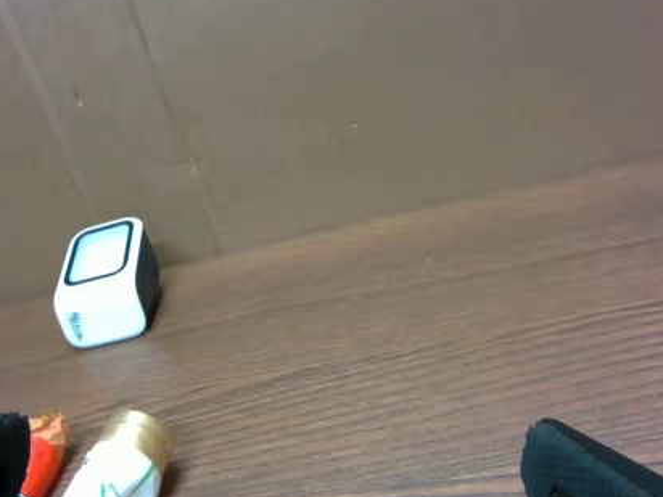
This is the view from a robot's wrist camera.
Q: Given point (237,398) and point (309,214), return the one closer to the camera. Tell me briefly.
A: Checking point (237,398) against point (309,214), the one with less depth is point (237,398).
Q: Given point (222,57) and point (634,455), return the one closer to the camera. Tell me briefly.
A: Checking point (222,57) against point (634,455), the one with less depth is point (634,455).
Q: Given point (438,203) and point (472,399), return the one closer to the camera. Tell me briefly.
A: Checking point (438,203) against point (472,399), the one with less depth is point (472,399).
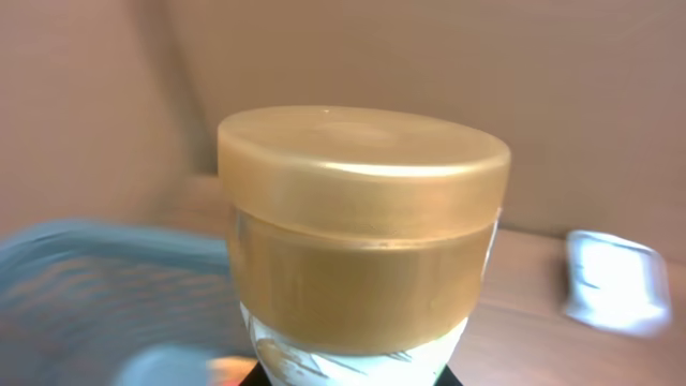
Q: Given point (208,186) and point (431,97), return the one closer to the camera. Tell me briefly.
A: Checking point (208,186) against point (431,97), the one with less depth is point (431,97).
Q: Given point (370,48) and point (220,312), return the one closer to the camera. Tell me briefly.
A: Checking point (370,48) against point (220,312), the one with less depth is point (220,312).
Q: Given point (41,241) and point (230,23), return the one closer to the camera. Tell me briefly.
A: Checking point (41,241) against point (230,23), the one with less depth is point (41,241).
